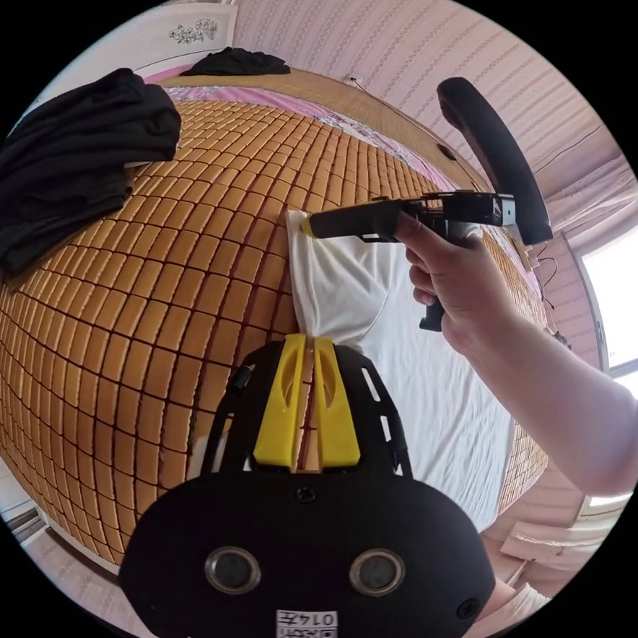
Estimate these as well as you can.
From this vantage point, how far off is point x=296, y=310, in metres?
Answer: 0.194 metres
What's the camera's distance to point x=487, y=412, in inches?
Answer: 10.6 inches
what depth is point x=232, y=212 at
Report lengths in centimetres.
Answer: 20.4 centimetres
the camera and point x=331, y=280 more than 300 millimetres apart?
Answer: no
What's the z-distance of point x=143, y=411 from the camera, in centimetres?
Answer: 12.0 centimetres
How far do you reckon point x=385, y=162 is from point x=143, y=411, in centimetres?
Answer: 61.2 centimetres
